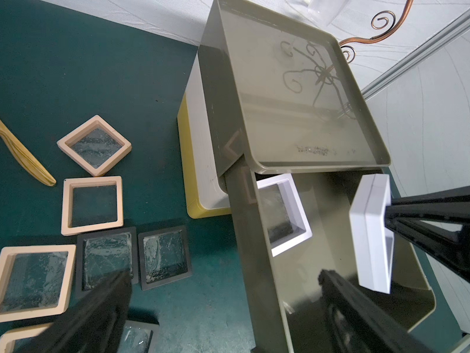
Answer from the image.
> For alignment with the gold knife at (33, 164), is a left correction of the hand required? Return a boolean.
true
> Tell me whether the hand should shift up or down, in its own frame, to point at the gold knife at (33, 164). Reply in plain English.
Move the gripper down.
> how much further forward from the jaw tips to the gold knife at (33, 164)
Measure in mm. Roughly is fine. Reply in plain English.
That'd be 179 millimetres.
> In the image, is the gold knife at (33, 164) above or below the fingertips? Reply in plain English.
The gold knife at (33, 164) appears above the fingertips in the image.
